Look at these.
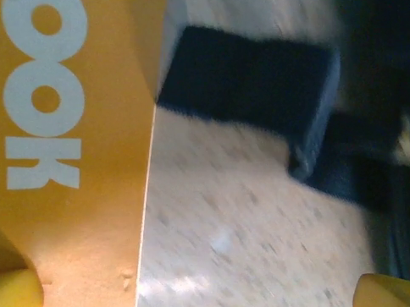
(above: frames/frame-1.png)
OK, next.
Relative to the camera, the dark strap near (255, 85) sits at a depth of 9 cm.
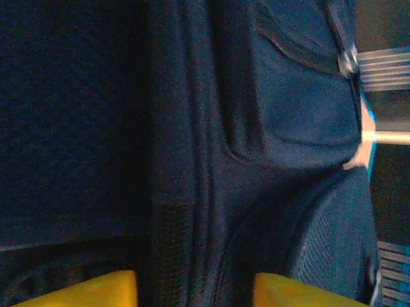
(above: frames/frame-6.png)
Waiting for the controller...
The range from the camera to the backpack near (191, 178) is 8 cm.
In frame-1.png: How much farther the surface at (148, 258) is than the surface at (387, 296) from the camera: 3 cm.
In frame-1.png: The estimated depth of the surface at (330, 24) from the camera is 12 cm.
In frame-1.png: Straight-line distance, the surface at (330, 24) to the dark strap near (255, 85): 5 cm.
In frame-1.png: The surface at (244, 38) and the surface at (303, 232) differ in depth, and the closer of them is the surface at (244, 38).
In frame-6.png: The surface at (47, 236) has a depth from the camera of 7 cm.
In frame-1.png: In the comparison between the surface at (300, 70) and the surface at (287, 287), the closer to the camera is the surface at (300, 70).
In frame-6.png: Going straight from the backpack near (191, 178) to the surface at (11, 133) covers 4 cm.
